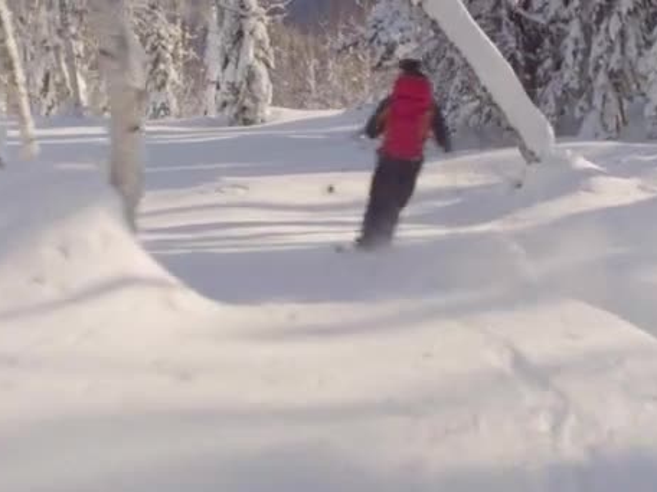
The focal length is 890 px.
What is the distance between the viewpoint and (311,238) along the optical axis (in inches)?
369

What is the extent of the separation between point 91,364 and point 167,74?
34.7 meters

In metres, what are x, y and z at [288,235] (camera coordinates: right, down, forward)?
(-0.42, -0.12, 9.52)

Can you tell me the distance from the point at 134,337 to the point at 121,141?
7.64 feet

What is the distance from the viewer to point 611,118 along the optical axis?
18.4m

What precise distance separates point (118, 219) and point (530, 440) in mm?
2924

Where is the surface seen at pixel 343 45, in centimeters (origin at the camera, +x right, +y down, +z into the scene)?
(42, -554, 2450)

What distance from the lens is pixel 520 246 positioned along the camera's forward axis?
8.11 metres

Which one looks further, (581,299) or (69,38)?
(69,38)

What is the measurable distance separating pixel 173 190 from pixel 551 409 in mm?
9899

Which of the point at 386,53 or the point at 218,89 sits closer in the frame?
the point at 386,53

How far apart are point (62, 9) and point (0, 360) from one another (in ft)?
92.6

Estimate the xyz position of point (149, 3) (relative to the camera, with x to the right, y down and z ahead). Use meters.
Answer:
(-2.09, -2.82, 10.41)

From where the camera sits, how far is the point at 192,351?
4721 mm

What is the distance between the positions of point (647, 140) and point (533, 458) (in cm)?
1596

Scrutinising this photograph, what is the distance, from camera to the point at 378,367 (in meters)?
4.88

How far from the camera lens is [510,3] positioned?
17890 mm

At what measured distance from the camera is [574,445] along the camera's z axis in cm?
407

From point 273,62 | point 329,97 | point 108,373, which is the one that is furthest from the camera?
point 329,97

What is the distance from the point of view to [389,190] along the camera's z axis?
8.33 m

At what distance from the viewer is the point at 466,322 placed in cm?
592

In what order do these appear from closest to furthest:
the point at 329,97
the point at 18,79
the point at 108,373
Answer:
the point at 108,373 < the point at 18,79 < the point at 329,97

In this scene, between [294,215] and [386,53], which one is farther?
[386,53]
